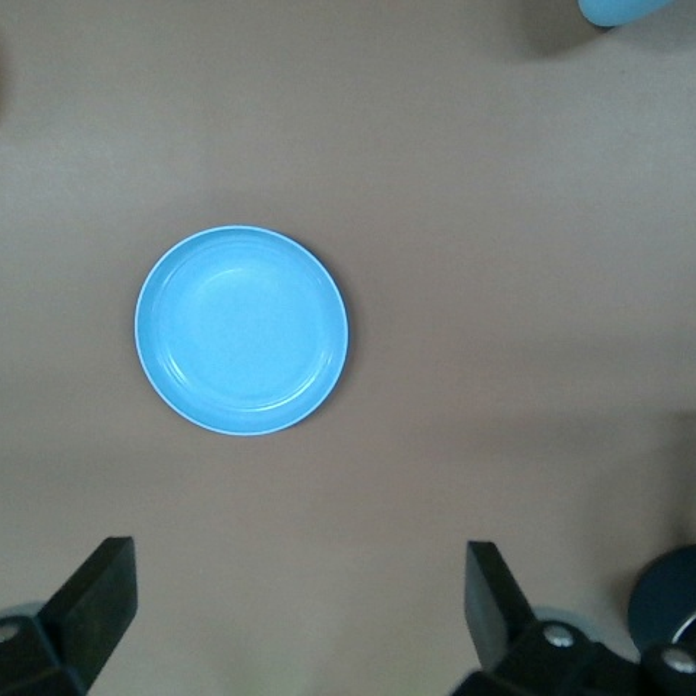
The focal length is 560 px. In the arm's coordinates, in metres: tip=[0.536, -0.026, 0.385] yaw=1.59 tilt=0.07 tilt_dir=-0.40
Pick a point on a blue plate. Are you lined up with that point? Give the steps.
Blue plate: at (241, 315)
Going straight down, the gripper lands at: (339, 341)
Offset right in the picture: about -0.094 m
Offset up in the picture: about 0.025 m
Picture right, in the arm's axes = (cos(yaw), sin(yaw)) = (cos(1.59), sin(1.59)) = (-0.019, 1.000)
Picture up, in the arm's axes = (-sin(yaw), cos(yaw)) = (-1.000, -0.019)
Move = offset right * picture right + offset up * picture up = -0.094 * (-0.019, 1.000) + 0.025 * (-1.000, -0.019) = (-0.023, -0.094) m
Goal = tip + move = (0.536, -0.026) + (-0.023, -0.094) = (0.513, -0.120) m
Distance to move = sqrt((-0.023)^2 + (-0.094)^2) = 0.097 m
Lined up (within 0.02 m)? 0.097 >= 0.02, so no
